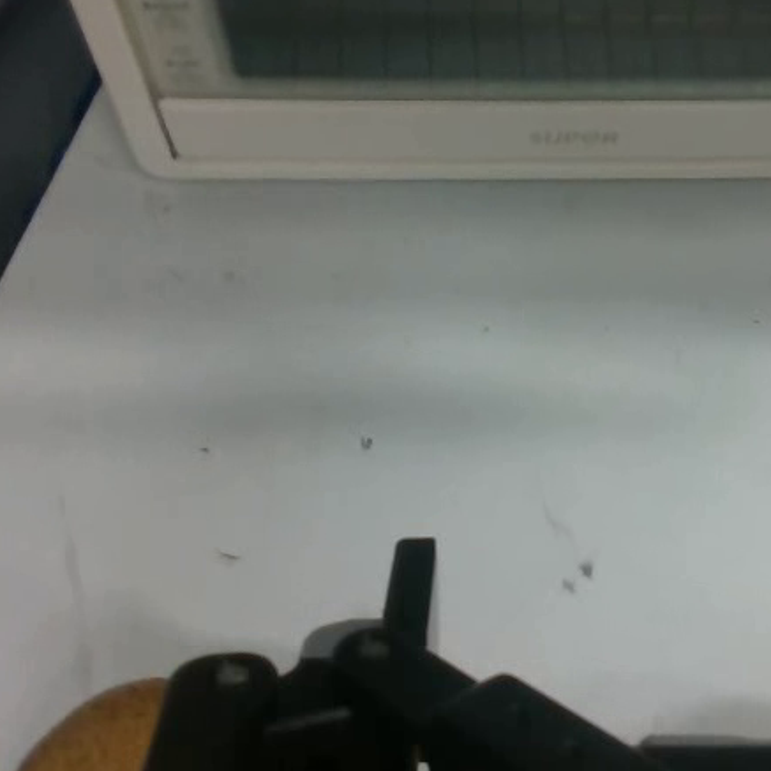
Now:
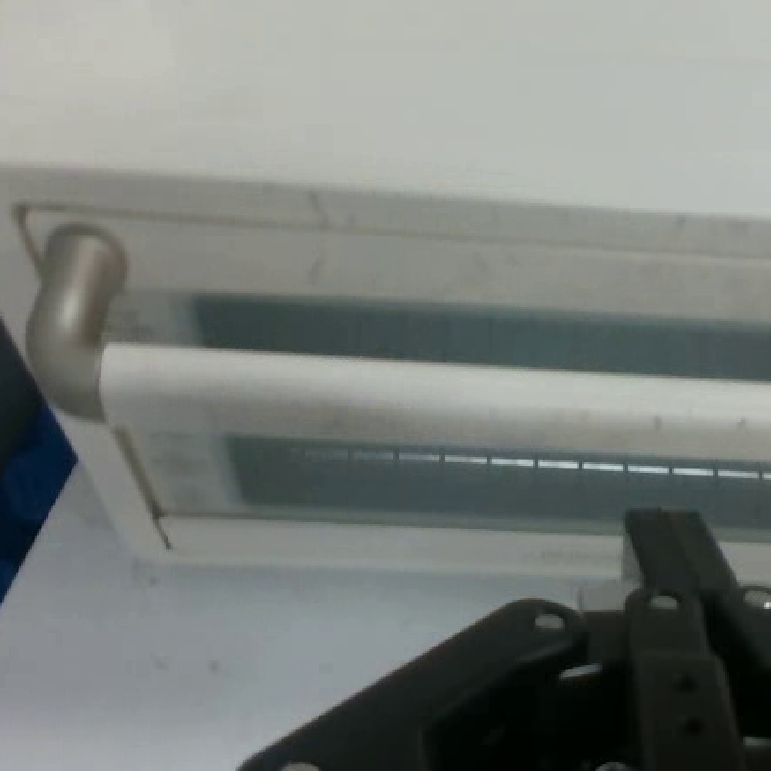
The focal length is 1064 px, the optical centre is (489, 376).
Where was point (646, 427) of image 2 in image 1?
out of view
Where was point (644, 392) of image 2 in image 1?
out of view
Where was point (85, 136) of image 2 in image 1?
out of view
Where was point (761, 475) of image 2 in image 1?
[741, 37]
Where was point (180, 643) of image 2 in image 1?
[196, 259]
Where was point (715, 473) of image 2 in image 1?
[695, 38]
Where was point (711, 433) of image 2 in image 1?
out of view
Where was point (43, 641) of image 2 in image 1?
[67, 261]
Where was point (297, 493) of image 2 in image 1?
[287, 66]
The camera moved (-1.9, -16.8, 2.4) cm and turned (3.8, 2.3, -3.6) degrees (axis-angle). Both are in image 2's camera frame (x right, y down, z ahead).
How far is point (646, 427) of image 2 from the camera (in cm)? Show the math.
Match in image 1: out of view, so can't triangulate
Depth by eye ~ 27.7 cm
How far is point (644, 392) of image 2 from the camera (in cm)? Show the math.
Match in image 1: out of view, so can't triangulate
Depth by eye ~ 27.6 cm
